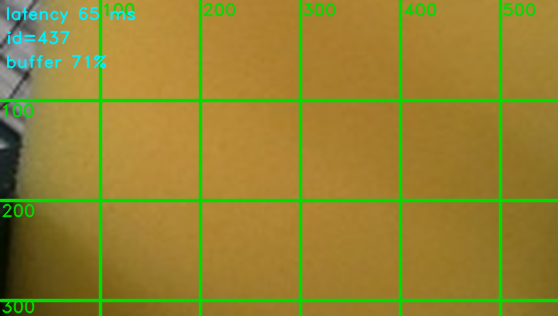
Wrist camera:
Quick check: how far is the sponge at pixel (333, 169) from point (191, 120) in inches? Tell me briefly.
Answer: Around 0.6 in.
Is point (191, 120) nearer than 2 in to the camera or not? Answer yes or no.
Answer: no
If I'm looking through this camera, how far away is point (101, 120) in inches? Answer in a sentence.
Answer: I'd estimate 2.7 in.
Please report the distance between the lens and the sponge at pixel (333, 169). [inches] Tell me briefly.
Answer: Looks like 2.7 in.
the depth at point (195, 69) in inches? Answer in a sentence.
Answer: The camera is 2.7 in from point (195, 69).
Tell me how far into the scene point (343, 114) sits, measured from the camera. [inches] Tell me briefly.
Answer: Estimated at 2.7 in.
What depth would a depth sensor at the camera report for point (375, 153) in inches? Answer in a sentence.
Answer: The depth is 2.7 in.
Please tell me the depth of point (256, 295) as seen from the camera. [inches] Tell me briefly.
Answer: 2.7 in or so.
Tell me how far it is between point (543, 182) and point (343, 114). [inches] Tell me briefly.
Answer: ~0.8 in
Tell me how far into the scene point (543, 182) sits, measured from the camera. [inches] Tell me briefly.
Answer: Estimated at 2.8 in.
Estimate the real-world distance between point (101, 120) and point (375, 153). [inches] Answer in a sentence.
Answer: They're about 1.1 in apart.
